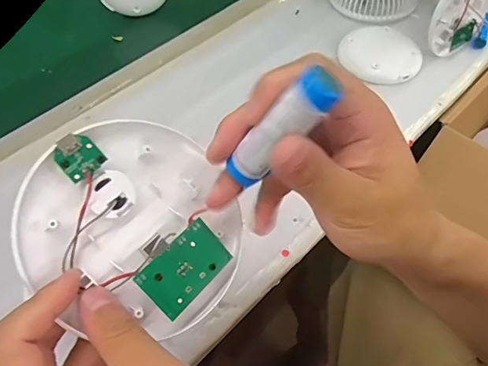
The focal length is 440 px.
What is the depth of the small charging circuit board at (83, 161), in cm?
20.4
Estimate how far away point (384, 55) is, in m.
0.57
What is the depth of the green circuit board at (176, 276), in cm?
21.9
